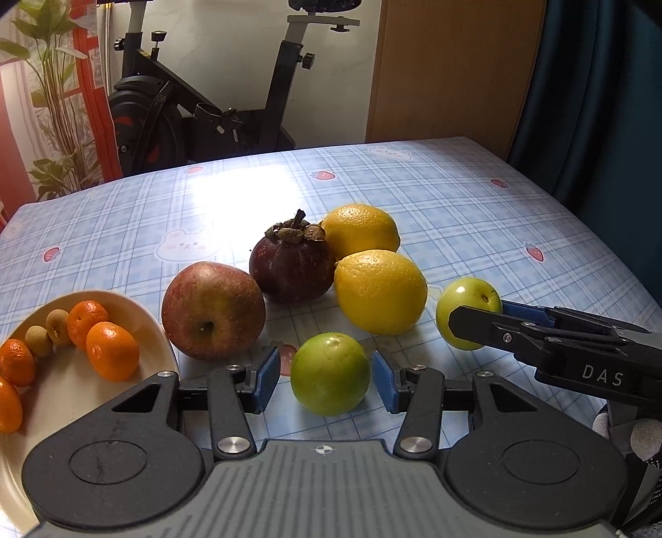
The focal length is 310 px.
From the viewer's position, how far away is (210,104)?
2.669 ft

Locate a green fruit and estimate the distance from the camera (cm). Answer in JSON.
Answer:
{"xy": [330, 373], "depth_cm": 13.8}

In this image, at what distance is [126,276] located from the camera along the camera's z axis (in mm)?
240

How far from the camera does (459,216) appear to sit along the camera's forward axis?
327 millimetres

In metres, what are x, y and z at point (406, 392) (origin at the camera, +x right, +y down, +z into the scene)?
(0.028, 0.039, 0.099)

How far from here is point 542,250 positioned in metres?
0.297

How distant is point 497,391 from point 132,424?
105 millimetres

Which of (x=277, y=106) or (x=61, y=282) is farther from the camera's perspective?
(x=277, y=106)

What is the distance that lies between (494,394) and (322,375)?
78 mm

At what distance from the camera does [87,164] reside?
72.4cm

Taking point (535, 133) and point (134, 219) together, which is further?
point (535, 133)

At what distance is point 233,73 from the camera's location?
99.9 cm

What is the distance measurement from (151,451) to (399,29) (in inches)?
24.78

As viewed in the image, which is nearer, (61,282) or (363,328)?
(363,328)

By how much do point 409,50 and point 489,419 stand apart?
1.965ft

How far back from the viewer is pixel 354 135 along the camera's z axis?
116.5 cm

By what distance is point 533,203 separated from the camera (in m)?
0.371

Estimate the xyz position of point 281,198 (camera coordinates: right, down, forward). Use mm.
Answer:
(-47, -90, 331)
